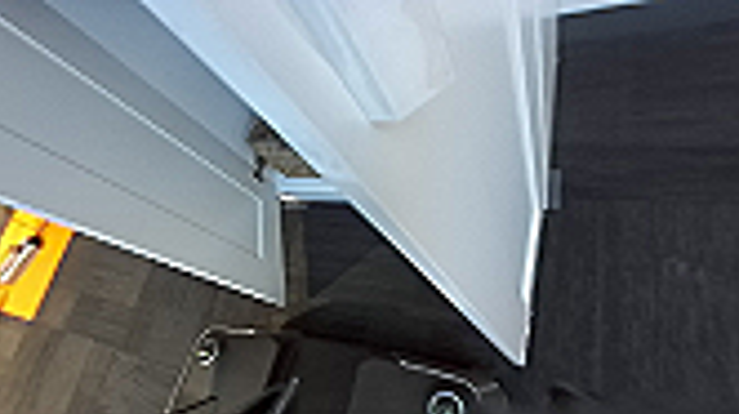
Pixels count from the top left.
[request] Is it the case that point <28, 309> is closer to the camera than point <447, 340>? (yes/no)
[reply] No
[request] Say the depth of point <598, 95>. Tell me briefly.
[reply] It's roughly 105 cm from the lens.
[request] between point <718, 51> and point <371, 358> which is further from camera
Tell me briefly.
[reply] My answer is point <718, 51>.
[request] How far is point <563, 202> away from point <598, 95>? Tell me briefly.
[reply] ~32 cm
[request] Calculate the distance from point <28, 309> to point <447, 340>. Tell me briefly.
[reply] About 176 cm.
